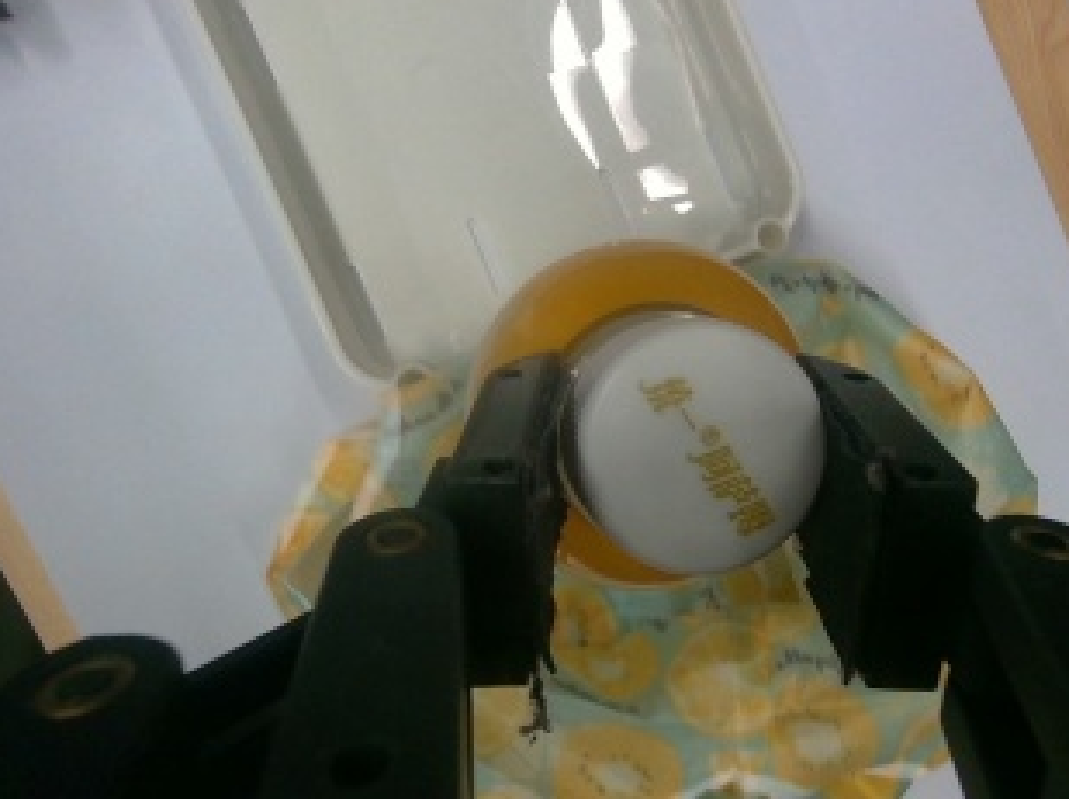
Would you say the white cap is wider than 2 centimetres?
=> yes
